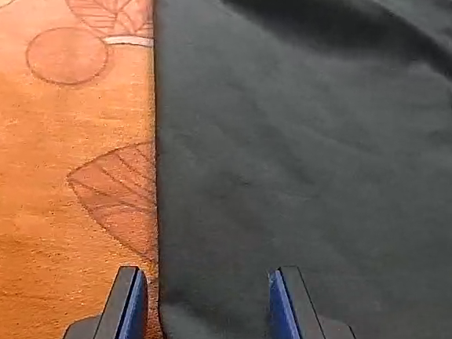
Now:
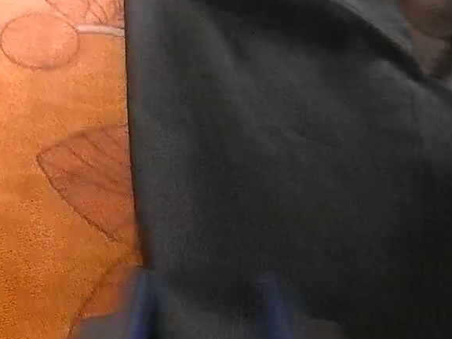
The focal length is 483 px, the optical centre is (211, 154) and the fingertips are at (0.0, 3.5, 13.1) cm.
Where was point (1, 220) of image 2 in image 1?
[31, 244]
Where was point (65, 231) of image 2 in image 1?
[96, 254]
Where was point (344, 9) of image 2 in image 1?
[384, 8]
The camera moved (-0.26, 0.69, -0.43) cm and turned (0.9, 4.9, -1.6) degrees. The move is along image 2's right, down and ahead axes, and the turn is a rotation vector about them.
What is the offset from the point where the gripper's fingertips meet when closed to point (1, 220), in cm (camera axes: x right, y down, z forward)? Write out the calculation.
Same point in image 1: (31, 244)
Lens distortion: large, but it has little effect on this depth
With the camera's turn undone = (31, 244) rotated by (-0.9, -4.9, 1.6) degrees = (-21, 250)
Disparity in y = 250 - 220 = 30 px
Pixels from centre = 250 - 154 = 96 px
Depth = (focal length · move down - pixels from centre · move ahead) / disparity = (483 · 0.69 - 96 · (-0.43)) / 30 = (333.27 - (-41.28)) / 30 = 374.55 / 30 = 12.5 cm
Right of the camera ≈ -5.9 cm
Down from the camera ≈ 1.8 cm
From the fingertips = (right, down, depth) - fingertips = (-5.9, 1.8, 12.5) - (0.0, 3.5, 13.1) = (-5.9, -1.7, -0.6) cm
Would closing now pinch that exact spot? no
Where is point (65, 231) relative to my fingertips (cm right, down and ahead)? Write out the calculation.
Same point in image 1: (96, 254)
Lens distortion: small
With the camera's turn undone = (96, 254) rotated by (-0.9, -4.9, 1.6) degrees = (48, 261)
Disparity in y = 261 - 231 = 30 px
Pixels from centre = 261 - 154 = 107 px
Depth = (focal length · move down - pixels from centre · move ahead) / disparity = (483 · 0.69 - 107 · (-0.43)) / 30 = (333.27 - (-46.01)) / 30 = 379.28 / 30 = 12.6 cm
Right of the camera ≈ -4.0 cm
Down from the camera ≈ 2.1 cm
From the fingertips = (right, down, depth) - fingertips = (-4.0, 2.1, 12.6) - (0.0, 3.5, 13.1) = (-4.0, -1.4, -0.5) cm
Would closing now pinch that exact spot? maybe
